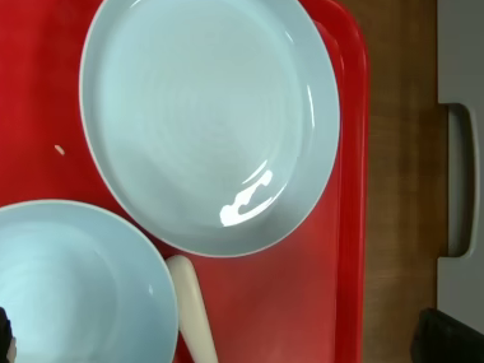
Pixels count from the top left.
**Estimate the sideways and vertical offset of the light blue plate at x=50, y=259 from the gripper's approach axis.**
left by 86 millimetres / down by 58 millimetres

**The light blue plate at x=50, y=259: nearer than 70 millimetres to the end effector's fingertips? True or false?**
false

